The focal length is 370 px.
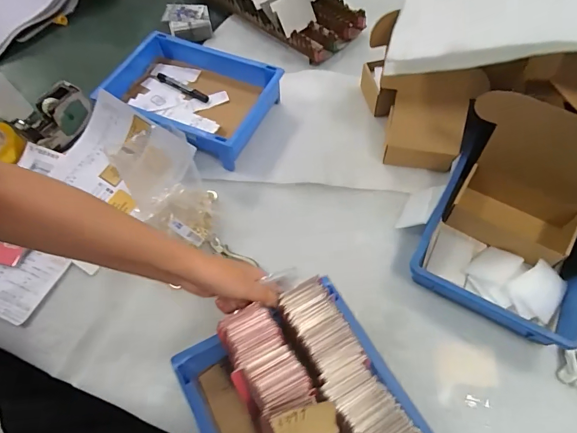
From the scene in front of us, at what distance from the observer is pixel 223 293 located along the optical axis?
41.7cm

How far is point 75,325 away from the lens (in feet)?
1.89

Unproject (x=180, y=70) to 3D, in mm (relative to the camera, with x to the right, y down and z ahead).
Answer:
(-231, -313, 821)

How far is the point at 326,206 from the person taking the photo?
2.190 ft

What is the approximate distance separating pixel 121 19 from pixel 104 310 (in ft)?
2.57

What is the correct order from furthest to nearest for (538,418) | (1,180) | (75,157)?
(75,157), (538,418), (1,180)

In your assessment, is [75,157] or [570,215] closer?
[570,215]

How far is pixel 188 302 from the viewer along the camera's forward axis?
0.60 metres

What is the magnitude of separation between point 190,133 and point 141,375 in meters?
0.41

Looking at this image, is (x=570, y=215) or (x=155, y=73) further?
(x=155, y=73)

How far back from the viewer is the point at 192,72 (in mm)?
815

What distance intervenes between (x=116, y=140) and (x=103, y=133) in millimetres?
27

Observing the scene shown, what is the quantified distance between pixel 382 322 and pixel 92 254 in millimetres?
419

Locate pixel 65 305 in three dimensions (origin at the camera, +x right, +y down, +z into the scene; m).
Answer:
(-0.348, 0.140, 0.589)

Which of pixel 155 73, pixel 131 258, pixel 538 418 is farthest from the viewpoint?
pixel 155 73

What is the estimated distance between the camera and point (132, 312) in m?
0.57

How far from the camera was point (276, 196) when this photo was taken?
2.242 ft

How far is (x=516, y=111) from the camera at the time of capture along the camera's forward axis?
1.627 ft

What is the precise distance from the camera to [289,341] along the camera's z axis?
40.0cm

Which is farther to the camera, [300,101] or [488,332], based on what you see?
[300,101]

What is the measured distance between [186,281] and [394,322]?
33.6 centimetres

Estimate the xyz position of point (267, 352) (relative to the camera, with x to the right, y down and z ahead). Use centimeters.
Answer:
(-2.3, 14.8, 39.4)

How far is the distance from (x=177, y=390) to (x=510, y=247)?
1.849 feet
